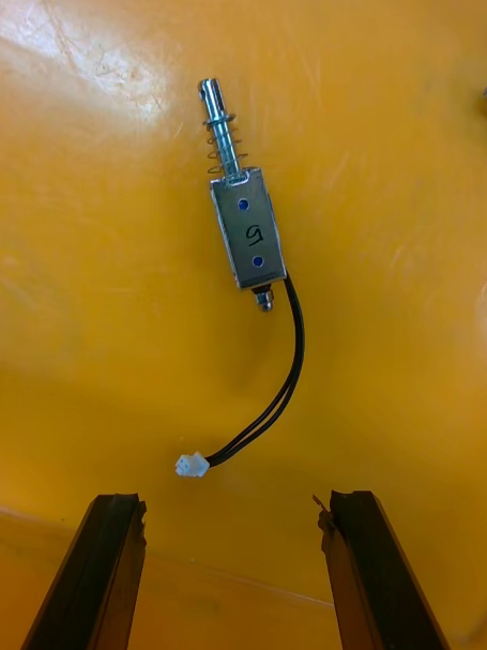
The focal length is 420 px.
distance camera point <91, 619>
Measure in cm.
7.1
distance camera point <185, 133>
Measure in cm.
11.4
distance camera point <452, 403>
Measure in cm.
15.1
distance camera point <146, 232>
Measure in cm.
12.1
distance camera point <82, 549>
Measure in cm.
8.5
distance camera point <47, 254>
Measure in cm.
11.9
